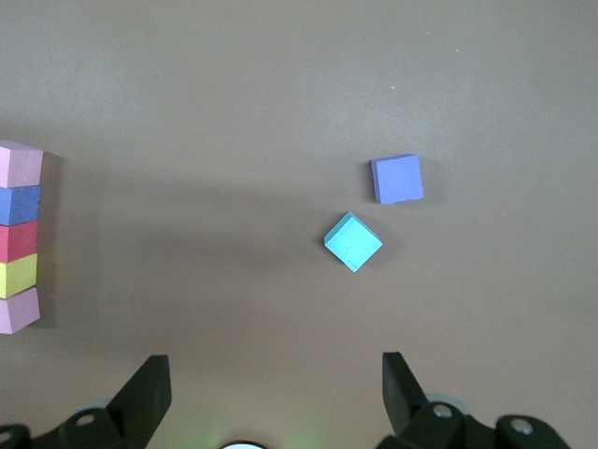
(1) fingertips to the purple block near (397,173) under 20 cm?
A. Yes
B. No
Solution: B
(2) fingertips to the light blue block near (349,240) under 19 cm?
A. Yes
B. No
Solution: B
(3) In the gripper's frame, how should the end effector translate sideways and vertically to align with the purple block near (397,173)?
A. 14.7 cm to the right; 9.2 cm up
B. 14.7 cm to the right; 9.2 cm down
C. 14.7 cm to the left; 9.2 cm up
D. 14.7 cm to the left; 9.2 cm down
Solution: A
